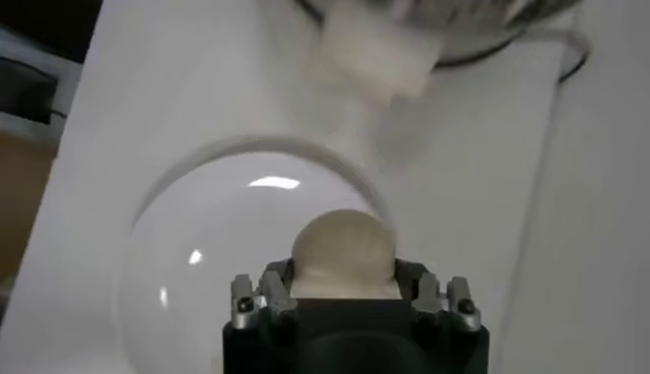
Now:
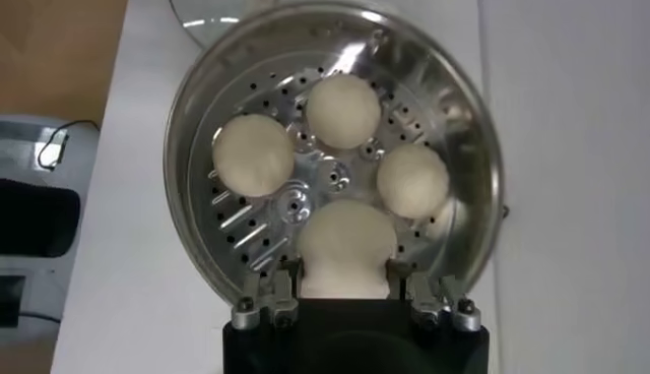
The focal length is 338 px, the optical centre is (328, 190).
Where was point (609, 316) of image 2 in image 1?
out of view
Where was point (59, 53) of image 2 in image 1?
out of view
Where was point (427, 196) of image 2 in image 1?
out of view
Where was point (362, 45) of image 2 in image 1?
out of view
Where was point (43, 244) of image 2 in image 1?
[78, 48]
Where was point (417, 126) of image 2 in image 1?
out of view
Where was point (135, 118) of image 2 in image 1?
out of view
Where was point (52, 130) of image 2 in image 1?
out of view
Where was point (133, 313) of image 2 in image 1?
[164, 54]
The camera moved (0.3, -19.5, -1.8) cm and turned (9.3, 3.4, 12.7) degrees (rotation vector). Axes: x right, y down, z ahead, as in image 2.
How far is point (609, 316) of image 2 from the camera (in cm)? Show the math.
Same point in image 1: out of view, so can't triangulate
Estimated depth ≈ 56.0 cm
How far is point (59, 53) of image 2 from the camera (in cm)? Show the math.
Same point in image 1: out of view, so can't triangulate
Estimated depth ≈ 115.8 cm
